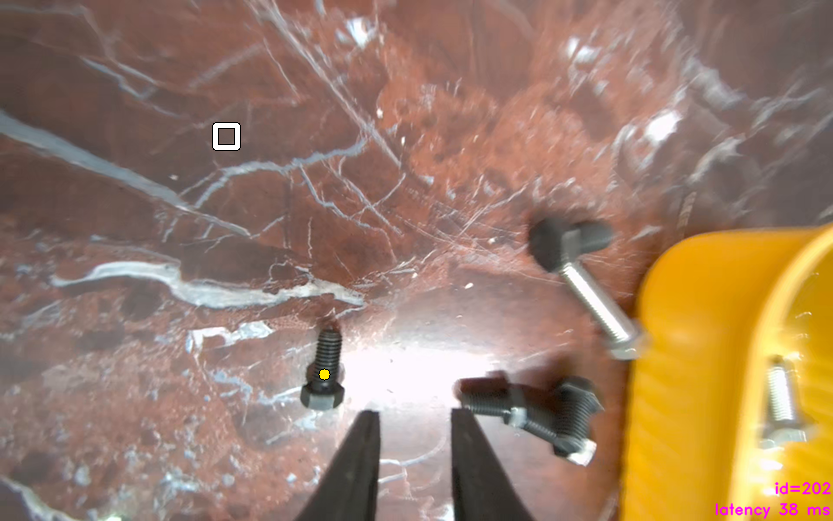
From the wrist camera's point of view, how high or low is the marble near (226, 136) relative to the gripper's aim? 3.0 inches up
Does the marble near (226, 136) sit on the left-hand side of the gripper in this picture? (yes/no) yes
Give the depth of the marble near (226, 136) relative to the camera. 4.9 inches
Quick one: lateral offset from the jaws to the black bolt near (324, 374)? 1.7 inches left
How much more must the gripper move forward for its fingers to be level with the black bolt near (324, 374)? 1.5 inches
